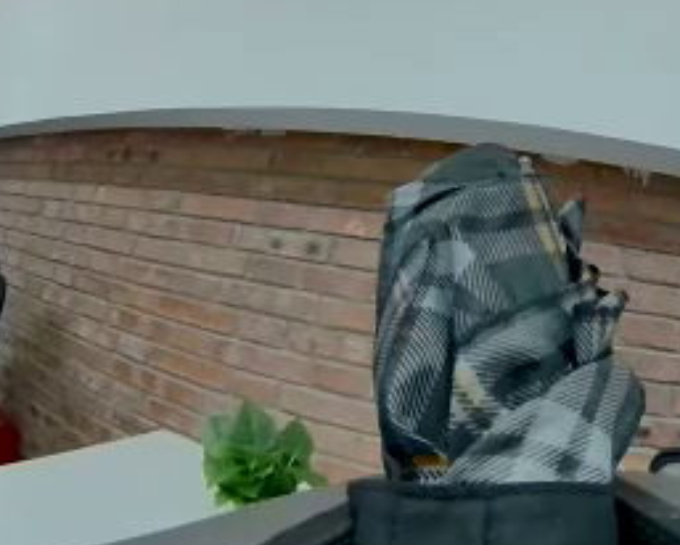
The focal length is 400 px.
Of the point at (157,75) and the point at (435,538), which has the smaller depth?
the point at (435,538)
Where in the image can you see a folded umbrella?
(498,379)
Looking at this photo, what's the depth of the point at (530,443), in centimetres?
7.3 cm
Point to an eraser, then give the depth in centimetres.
no eraser in view
